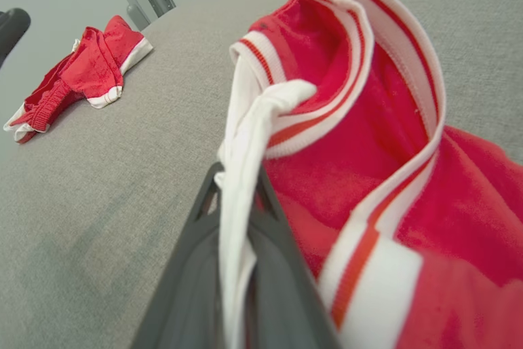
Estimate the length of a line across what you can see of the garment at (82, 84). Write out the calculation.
Physical span: about 17.0 cm
Endpoints: (42, 131), (131, 29)
Span in the image = sqrt((131 - 42)^2 + (131 - 29)^2) = 135 px
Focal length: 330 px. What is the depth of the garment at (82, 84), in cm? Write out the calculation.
Distance = focal length * physical span / span in the image = 330 * 17.0 / 135 = 41.6 cm
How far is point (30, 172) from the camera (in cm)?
35.8
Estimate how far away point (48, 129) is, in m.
0.411
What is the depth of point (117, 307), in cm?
21.3
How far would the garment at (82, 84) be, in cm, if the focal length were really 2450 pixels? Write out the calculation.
Distance = focal length * physical span / span in the image = 2450 * 17.0 / 135 = 308.5 cm
